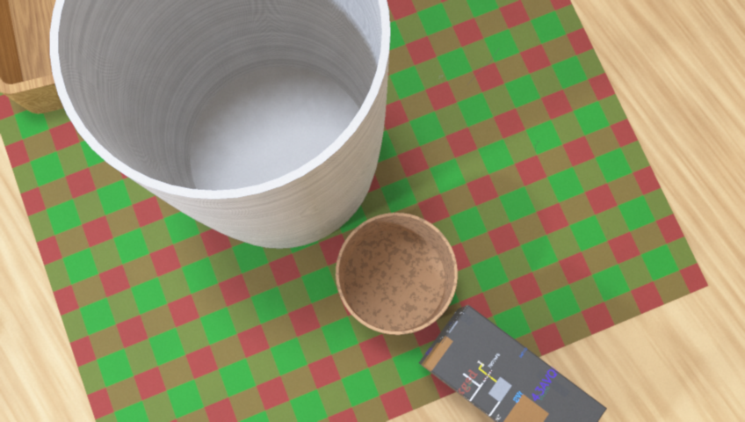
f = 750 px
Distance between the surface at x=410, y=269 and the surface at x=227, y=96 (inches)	6 in
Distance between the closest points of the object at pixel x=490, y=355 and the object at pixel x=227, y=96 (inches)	3 in
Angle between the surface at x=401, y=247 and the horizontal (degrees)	0°
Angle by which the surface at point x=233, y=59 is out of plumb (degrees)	4°
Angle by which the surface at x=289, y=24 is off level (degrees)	88°
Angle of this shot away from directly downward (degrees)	10°
